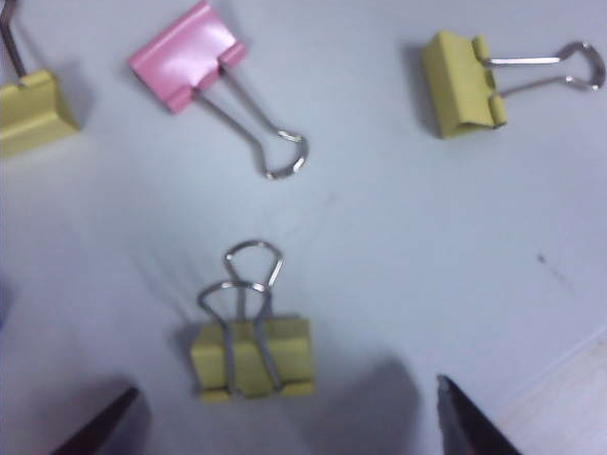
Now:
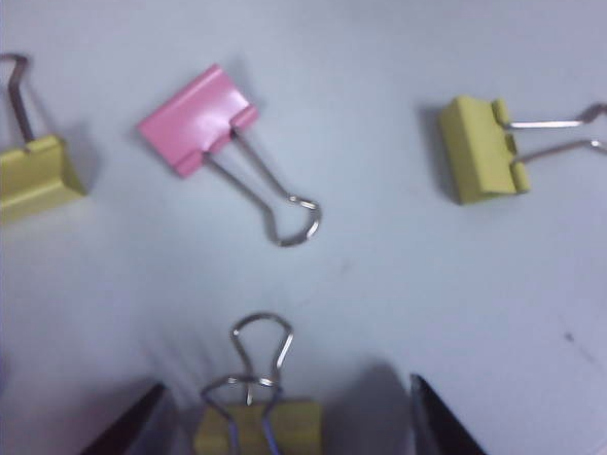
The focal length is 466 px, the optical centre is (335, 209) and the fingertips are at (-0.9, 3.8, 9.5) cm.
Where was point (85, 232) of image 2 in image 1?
[81, 164]
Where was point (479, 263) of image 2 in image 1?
[458, 192]
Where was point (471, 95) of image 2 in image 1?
[452, 30]
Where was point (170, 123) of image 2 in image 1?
[159, 58]
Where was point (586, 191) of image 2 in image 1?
[561, 124]
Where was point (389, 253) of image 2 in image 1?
[373, 185]
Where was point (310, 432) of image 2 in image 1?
[299, 342]
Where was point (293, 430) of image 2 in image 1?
[284, 339]
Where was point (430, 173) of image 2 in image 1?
[412, 109]
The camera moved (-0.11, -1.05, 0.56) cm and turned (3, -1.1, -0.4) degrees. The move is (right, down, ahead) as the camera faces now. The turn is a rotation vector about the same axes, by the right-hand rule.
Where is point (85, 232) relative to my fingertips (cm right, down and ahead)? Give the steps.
In image 1: (81, 164)
Lens distortion: small
With the camera's turn undone = (81, 164) rotated by (-3, 1.1, 0.4) degrees = (94, 187)
Shift in y = 187 − 232 = -45 px
Pixels from centre = 187 − 209 = -22 px
Depth = (focal length × move down − pixels from centre × move ahead) / shift = (466 × (-1.05) − (-22) × 0.56) / (-45) = (-489.3 − (-12.32)) / (-45) = -476.98 / (-45) = 10.6 cm
Right of the camera = (x − centre x) × depth / focal length = (85 − 335) × 10.6 / 466 = -5.7 cm
Down from the camera = (y − centre y) × depth / focal length = (232 − 209) × 10.6 / 466 = 0.5 cm
From the fingertips = (right, down, depth) − fingertips = (-5.7, 0.5, 10.6) − (-0.9, 3.8, 9.5) = (-4.8, -3.3, 1.1) cm
Would the fingertips close on that exact spot? no
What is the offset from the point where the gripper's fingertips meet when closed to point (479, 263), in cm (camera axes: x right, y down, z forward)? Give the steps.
In image 1: (458, 192)
Lens distortion: small
With the camera's turn undone = (458, 192) rotated by (-3, 1.1, 0.4) degrees = (468, 217)
Shift in y = 217 − 263 = -46 px
Pixels from centre = 217 − 209 = 8 px
Depth = (focal length × move down − pixels from centre × move ahead) / shift = (466 × (-1.05) − 8 × 0.56) / (-46) = (-489.3 − 4.48) / (-46) = -493.78 / (-46) = 10.7 cm
Right of the camera = (x − centre x) × depth / focal length = (479 − 335) × 10.7 / 466 = 3.3 cm
Down from the camera = (y − centre y) × depth / focal length = (263 − 209) × 10.7 / 466 = 1.2 cm
From the fingertips = (right, down, depth) − fingertips = (3.3, 1.2, 10.7) − (-0.9, 3.8, 9.5) = (4.2, -2.6, 1.2) cm
Would the fingertips close on that exact spot? no
